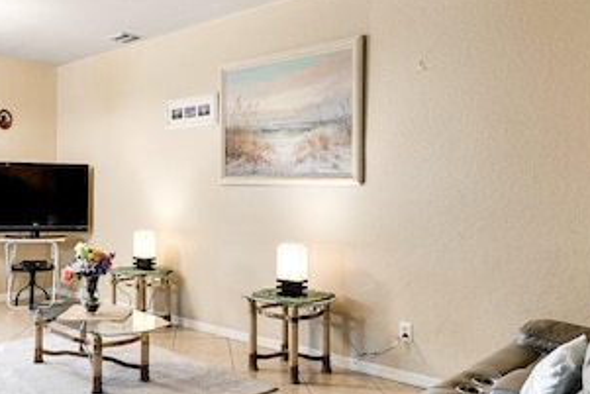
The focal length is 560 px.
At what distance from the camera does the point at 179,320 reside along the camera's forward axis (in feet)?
16.8

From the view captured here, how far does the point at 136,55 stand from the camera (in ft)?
17.8

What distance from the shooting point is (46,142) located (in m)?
6.14

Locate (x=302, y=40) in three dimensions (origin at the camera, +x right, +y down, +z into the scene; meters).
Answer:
(0.02, -1.19, 4.30)

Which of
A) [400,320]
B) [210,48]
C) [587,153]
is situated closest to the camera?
[587,153]

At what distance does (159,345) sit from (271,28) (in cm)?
273

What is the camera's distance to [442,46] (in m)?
3.73

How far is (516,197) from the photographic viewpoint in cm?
352

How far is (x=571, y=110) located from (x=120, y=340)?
2899 mm

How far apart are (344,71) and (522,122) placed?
120 centimetres

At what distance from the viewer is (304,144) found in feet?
14.1

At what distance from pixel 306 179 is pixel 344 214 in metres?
0.40

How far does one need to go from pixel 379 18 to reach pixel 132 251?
3208mm

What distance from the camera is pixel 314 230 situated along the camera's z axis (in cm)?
430

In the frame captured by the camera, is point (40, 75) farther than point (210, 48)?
Yes

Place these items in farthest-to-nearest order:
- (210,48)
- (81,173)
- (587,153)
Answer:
(81,173), (210,48), (587,153)

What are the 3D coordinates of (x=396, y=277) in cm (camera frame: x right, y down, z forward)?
(63, 53, 394)

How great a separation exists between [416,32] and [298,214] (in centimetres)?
152

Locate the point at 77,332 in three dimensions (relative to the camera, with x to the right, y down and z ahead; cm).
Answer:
(-157, 97, 376)

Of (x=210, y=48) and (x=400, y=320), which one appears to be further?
(x=210, y=48)

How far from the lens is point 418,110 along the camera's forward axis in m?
3.84

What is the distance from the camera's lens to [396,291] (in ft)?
12.9
